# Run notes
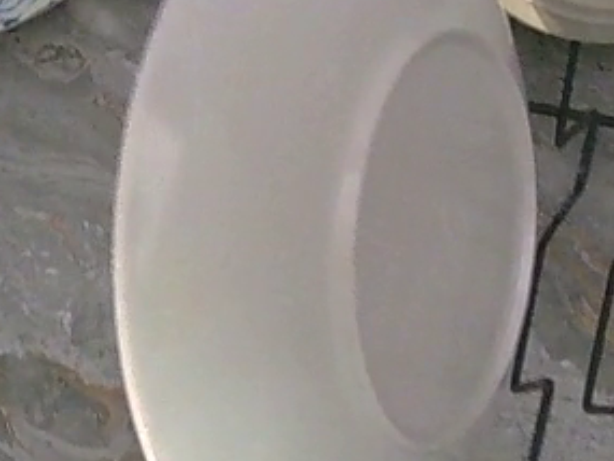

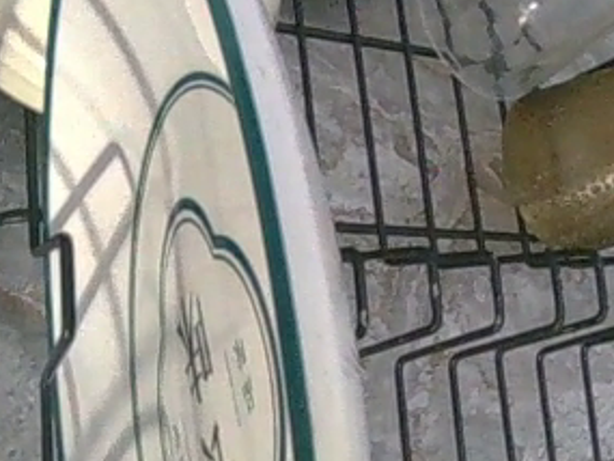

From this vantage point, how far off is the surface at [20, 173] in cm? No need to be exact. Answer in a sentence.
Measured from the camera, the surface at [20, 173] is 28 cm away.
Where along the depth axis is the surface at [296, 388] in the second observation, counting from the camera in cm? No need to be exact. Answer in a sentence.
The surface at [296, 388] in the second observation sits 7 cm from the camera.
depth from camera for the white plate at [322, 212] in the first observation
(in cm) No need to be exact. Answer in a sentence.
The range from the camera to the white plate at [322, 212] in the first observation is 18 cm.
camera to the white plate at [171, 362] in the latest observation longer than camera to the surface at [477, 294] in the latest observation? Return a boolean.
False
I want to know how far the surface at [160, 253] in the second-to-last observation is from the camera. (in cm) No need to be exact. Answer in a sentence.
The surface at [160, 253] in the second-to-last observation is at a depth of 16 cm.
